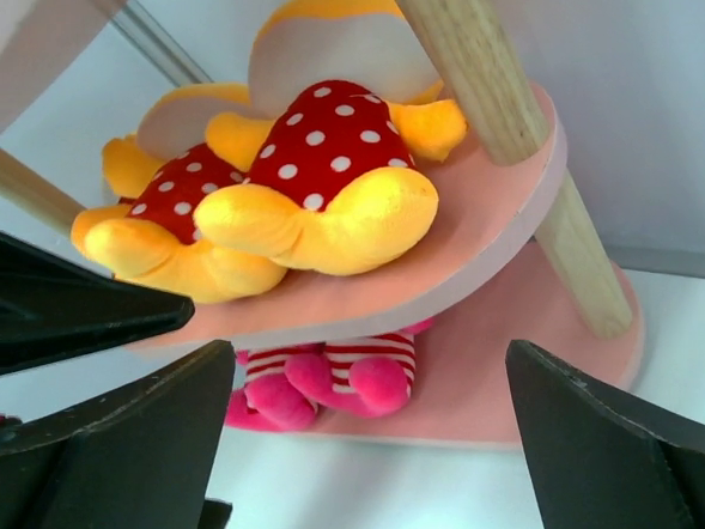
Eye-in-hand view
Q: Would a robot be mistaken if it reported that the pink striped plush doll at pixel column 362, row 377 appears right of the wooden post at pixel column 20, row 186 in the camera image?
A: No
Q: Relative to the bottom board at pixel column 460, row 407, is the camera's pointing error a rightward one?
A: No
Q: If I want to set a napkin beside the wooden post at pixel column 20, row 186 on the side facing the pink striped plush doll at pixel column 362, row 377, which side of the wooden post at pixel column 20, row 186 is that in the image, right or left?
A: Right
